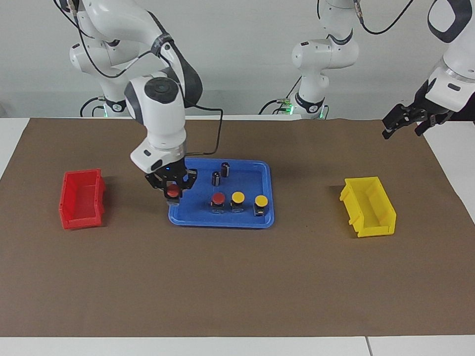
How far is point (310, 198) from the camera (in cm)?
103.1
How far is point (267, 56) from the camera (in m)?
1.717
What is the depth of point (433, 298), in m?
0.847
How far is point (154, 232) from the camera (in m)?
0.948
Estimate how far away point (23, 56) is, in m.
1.661
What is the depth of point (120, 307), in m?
0.821
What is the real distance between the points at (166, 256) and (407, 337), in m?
0.680
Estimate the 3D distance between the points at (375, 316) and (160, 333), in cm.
57.3
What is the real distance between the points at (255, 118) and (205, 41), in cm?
65.6
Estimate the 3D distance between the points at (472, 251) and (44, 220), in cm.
133.6
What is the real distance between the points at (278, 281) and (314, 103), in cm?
78.5
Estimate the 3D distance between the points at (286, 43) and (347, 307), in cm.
135.8
